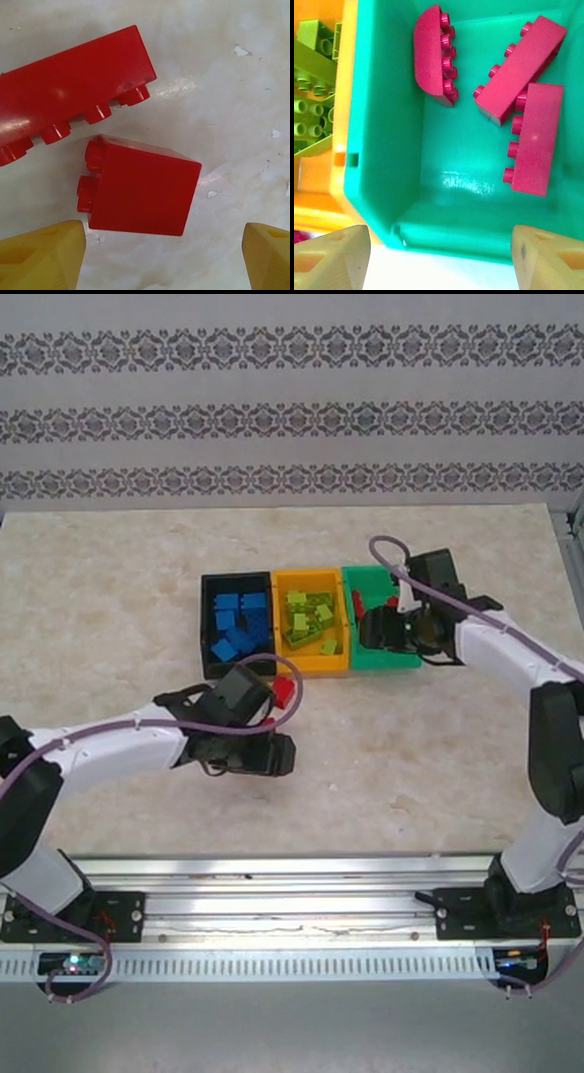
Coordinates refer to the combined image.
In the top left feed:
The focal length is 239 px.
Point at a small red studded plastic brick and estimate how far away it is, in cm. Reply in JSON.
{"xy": [139, 188], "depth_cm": 8.8}
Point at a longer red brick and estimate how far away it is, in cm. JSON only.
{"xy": [58, 91], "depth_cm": 7.4}
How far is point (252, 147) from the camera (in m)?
0.142
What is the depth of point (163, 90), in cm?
11.8
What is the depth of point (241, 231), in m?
0.150
